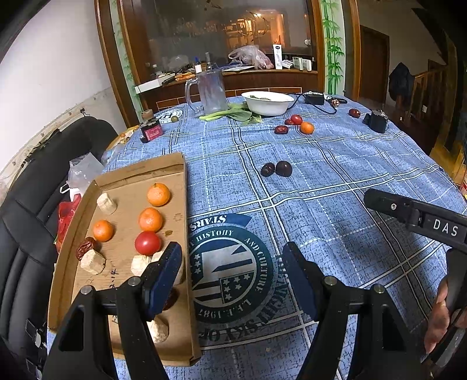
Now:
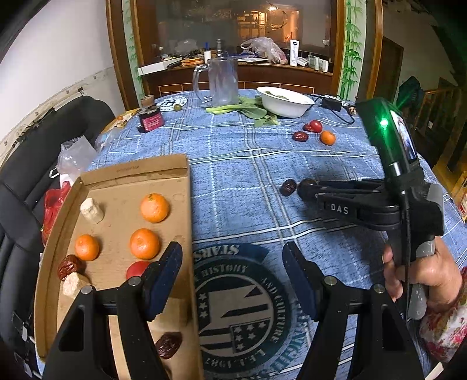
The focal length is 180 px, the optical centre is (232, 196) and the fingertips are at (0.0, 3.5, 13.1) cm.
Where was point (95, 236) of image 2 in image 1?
[109, 222]
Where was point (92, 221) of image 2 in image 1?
[107, 212]
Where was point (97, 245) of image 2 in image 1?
[112, 228]
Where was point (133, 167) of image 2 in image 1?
[140, 167]
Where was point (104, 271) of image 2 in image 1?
[117, 247]
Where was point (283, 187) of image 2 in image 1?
[262, 169]
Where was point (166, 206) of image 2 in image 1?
[168, 192]
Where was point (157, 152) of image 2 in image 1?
[159, 155]
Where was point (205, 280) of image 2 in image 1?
[199, 244]
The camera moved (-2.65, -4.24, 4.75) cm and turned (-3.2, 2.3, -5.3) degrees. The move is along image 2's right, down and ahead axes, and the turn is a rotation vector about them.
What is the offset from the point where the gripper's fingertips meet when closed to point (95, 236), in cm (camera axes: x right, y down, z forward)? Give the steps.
Match in image 1: (109, 222)
Lens distortion: too large to triangulate
Depth by eye ≈ 18.7 cm
Right of the camera ≈ -18.7 cm
Down from the camera ≈ 5.4 cm
From the fingertips = (right, down, depth) - fingertips = (-18.7, 5.4, 18.7) - (0.0, 3.5, 13.1) = (-18.7, 1.9, 5.6) cm
Between the fingers? no
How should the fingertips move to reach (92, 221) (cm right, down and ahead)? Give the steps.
Match in image 1: (107, 212)
Lens distortion: too large to triangulate
Depth by eye ≈ 19.5 cm
Right of the camera ≈ -19.8 cm
Down from the camera ≈ 3.5 cm
From the fingertips = (right, down, depth) - fingertips = (-19.8, 3.5, 19.5) - (0.0, 3.5, 13.1) = (-19.8, 0.0, 6.4) cm
Between the fingers? no
